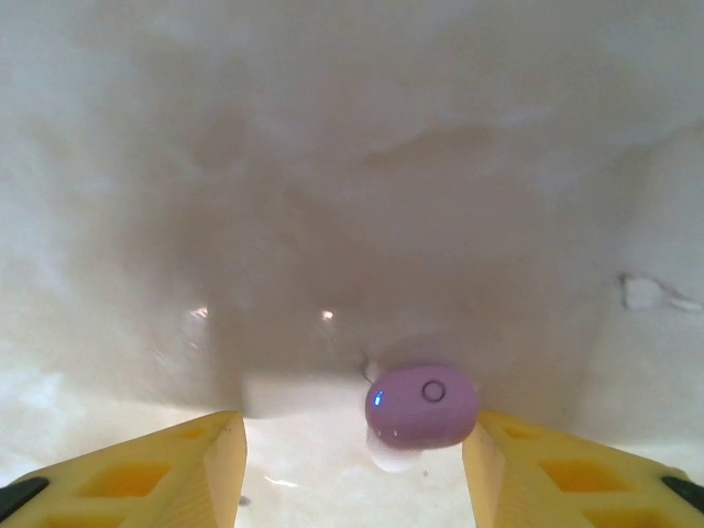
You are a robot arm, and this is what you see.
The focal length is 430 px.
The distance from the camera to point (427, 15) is 6.3 cm.
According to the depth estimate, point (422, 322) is 8.5 cm from the camera.
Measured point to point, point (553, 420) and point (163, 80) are 10.0 cm apart.
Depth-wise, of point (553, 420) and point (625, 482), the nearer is point (625, 482).
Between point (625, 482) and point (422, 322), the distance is 4.0 cm.
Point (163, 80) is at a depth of 7.1 cm.
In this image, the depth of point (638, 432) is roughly 9.1 cm.
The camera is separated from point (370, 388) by 8.9 cm.
